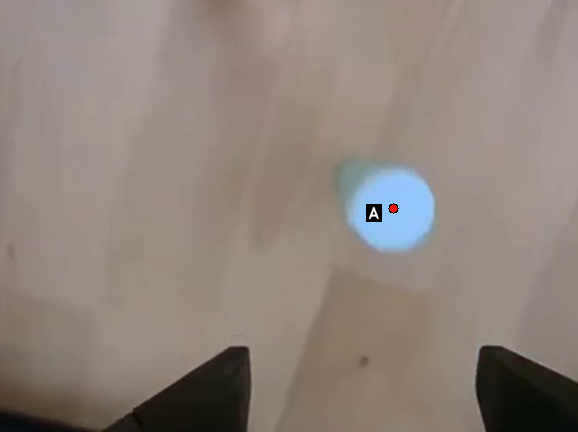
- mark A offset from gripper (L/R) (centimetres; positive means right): +1.5
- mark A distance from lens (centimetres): 16.9
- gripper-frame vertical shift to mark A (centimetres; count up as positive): +2.0
